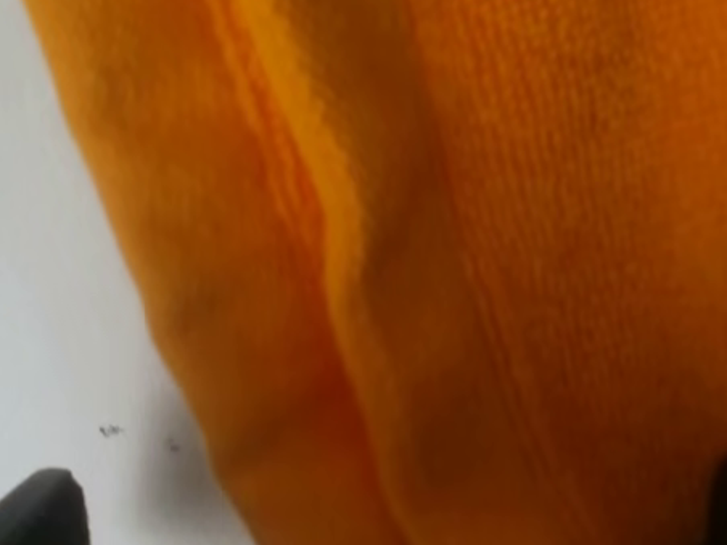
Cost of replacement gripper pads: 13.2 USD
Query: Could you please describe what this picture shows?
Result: The picture is a close-up of folded orange fabric on a pale surface with a few small dark marks, with dark gripper tips just visible at the lower edges.
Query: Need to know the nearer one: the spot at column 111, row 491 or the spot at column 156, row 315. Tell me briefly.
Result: I'd say the spot at column 156, row 315.
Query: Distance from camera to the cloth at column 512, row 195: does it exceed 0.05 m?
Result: yes
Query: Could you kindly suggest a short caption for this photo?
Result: Soft orange folds on a pale surface, seen up close.
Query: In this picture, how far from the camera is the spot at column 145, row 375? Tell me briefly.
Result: About 0.144 m from the camera.
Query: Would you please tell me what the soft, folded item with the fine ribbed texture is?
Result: It is a piece of orange cloth.
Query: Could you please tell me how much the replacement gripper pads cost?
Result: The replacement gripper pads cost 13.2 USD.
